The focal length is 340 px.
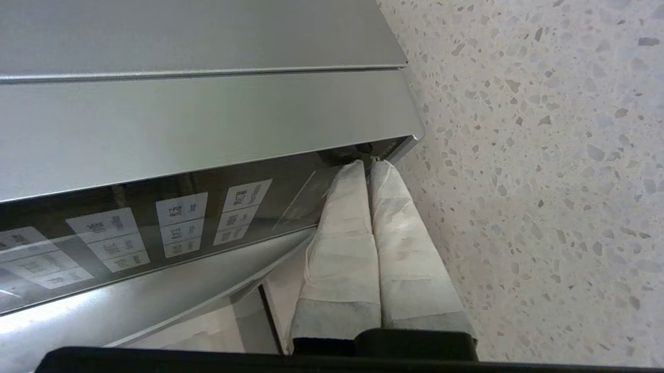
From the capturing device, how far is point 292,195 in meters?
0.137

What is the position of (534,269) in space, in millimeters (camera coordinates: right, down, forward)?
(89, 36, 145)

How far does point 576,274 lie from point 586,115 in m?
0.062

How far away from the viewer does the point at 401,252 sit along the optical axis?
90 mm

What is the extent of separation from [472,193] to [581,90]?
2.56 inches

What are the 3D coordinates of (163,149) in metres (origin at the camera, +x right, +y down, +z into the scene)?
(-0.043, -0.009, 0.083)

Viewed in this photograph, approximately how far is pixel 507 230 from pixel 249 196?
118mm

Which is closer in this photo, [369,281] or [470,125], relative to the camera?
[369,281]

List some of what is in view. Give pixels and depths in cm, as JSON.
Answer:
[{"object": "button panel", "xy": [176, 228], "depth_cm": 12.1}]

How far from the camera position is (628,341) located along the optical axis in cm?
11.8

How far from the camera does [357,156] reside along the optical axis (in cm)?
12.6

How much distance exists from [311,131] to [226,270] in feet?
0.340

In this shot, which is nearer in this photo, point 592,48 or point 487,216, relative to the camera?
point 592,48

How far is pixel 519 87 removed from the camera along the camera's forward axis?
0.138m

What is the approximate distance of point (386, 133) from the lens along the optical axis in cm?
12.1

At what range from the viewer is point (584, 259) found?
0.414 feet

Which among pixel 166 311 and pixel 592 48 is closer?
pixel 592 48

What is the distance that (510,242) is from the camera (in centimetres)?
15.3
